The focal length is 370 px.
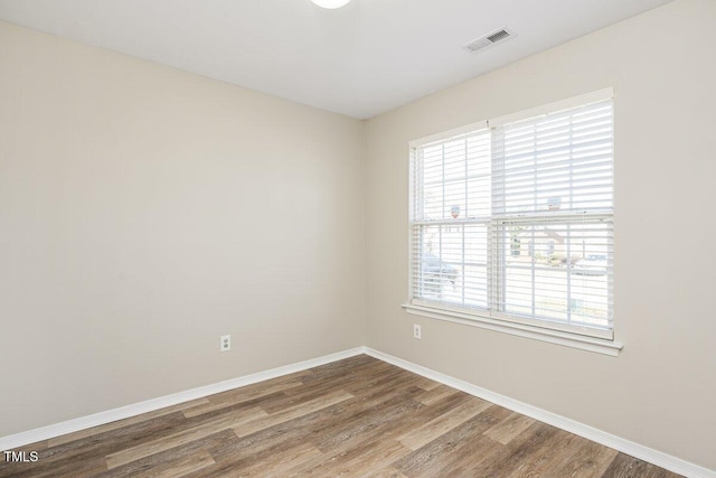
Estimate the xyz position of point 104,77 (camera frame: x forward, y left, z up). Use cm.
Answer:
(253, 172, 110)

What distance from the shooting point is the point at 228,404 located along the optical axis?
2.79 m

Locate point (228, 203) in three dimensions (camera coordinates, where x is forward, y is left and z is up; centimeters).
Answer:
(310, 108, 30)

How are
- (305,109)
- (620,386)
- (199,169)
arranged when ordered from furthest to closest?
1. (305,109)
2. (199,169)
3. (620,386)

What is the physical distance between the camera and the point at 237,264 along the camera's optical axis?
10.3ft

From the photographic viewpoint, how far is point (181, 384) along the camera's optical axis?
9.36ft

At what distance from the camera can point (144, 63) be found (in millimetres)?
2678

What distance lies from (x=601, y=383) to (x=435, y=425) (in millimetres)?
1061

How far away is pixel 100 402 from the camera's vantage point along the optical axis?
8.20 feet

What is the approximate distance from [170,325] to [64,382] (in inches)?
26.9

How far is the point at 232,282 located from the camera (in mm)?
3113

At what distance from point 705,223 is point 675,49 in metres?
0.96

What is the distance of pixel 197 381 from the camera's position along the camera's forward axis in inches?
115

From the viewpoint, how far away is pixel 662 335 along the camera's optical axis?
207cm

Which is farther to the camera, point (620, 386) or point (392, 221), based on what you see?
point (392, 221)

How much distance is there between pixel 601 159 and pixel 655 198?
38cm

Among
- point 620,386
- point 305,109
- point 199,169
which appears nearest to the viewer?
point 620,386

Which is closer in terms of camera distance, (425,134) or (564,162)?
(564,162)

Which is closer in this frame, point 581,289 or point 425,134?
point 581,289

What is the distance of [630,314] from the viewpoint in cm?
219

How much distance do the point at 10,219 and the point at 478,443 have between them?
123 inches

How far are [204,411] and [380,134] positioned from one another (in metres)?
2.94

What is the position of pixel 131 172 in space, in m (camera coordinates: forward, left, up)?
(2.63, 1.60, 0.47)
